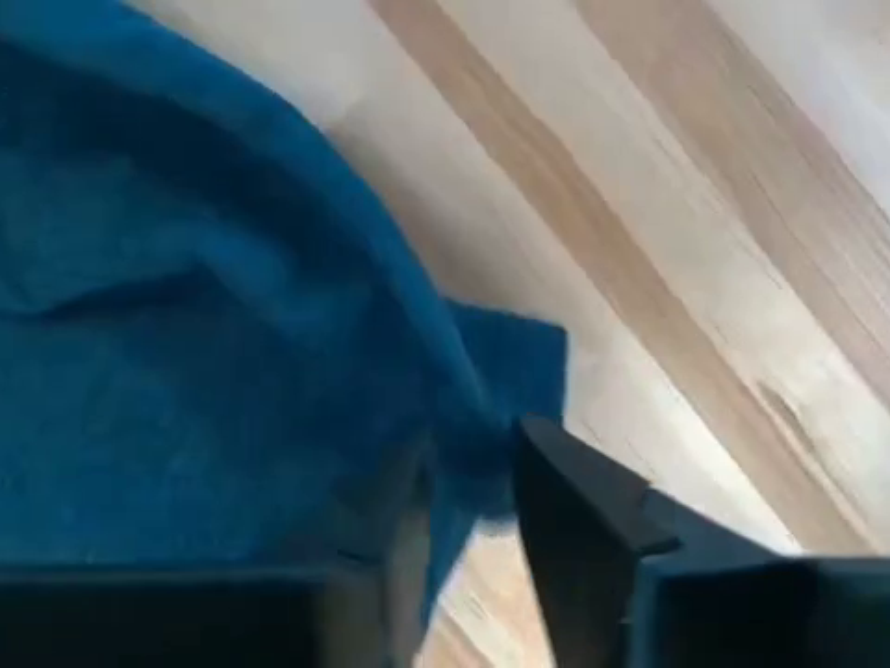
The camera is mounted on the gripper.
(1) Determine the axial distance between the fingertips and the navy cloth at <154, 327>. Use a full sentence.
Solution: Measured along the approach axis, the fingertips are short of the navy cloth at <154, 327> by 7.3 centimeters.
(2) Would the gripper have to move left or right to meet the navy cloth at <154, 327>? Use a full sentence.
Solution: Aligning the TCP with the navy cloth at <154, 327> requires a shift to the left.
